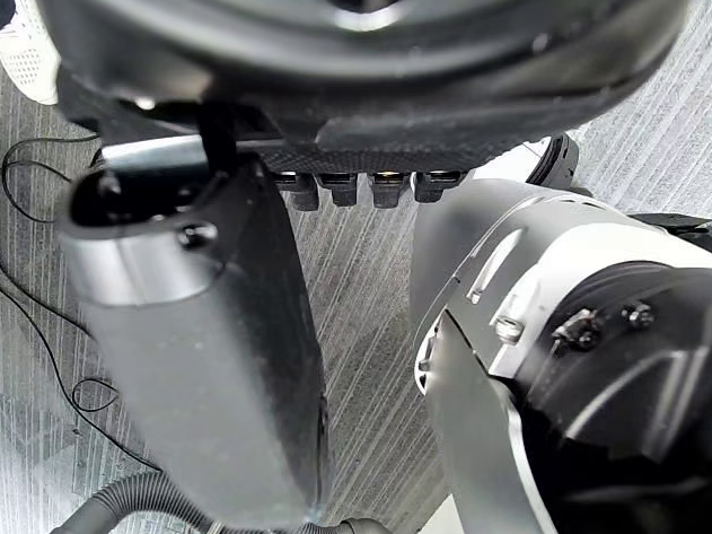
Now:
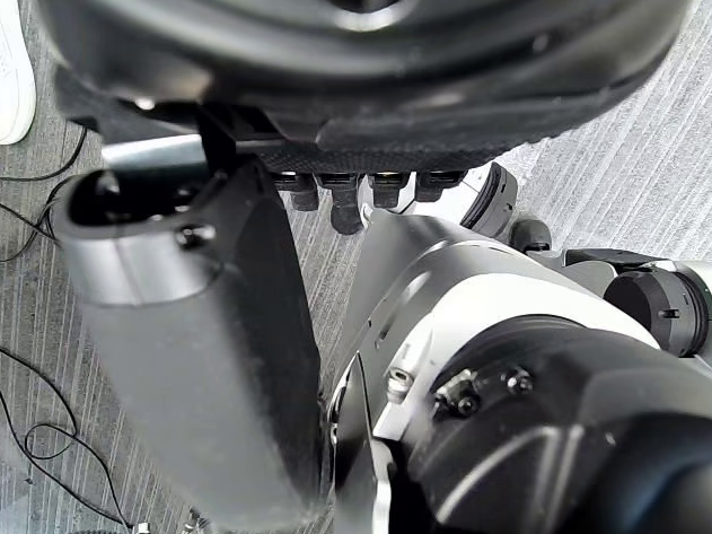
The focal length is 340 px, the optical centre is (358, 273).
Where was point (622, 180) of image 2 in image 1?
[679, 145]
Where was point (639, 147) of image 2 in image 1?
[699, 110]
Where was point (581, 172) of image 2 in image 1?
[637, 136]
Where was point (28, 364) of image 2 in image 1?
[75, 322]
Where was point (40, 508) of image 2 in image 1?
[85, 456]
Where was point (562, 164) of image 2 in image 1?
[617, 127]
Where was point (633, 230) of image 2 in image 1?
[685, 200]
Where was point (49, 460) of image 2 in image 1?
[94, 412]
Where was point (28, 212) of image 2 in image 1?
[73, 174]
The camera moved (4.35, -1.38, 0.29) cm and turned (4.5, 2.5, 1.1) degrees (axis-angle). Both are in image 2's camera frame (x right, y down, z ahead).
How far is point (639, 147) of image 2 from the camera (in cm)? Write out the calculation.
Same point in image 1: (699, 110)
Lens distortion: too large to triangulate
Depth ≈ 56.5 cm
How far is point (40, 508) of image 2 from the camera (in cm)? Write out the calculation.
Same point in image 1: (85, 456)
Lens distortion: too large to triangulate
Depth ≈ 88.6 cm
